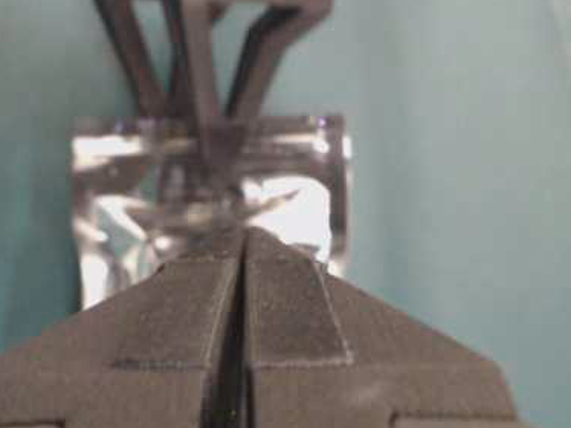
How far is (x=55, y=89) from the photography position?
429 millimetres

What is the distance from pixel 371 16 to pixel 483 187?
0.106 m

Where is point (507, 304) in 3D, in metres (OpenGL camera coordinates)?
(0.089, -0.036, -0.389)

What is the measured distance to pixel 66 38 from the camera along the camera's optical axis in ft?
1.456

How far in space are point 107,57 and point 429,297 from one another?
0.180m

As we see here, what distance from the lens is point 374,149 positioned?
1.394ft

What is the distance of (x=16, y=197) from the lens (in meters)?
0.398

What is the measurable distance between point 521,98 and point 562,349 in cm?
12.3

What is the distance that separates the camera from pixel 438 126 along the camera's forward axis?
1.421 ft

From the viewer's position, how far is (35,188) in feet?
1.312

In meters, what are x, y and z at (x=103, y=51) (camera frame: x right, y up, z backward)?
(-0.083, 0.074, -0.441)

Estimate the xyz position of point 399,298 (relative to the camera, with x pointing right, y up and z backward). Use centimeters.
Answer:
(4.6, -3.4, -39.3)

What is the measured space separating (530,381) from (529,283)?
0.139 feet

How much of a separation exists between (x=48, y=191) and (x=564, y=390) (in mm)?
219

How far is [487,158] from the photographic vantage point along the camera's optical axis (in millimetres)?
426

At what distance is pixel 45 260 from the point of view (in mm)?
383

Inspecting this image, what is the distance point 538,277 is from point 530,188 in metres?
0.043

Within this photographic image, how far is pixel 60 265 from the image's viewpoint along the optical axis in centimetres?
38.2
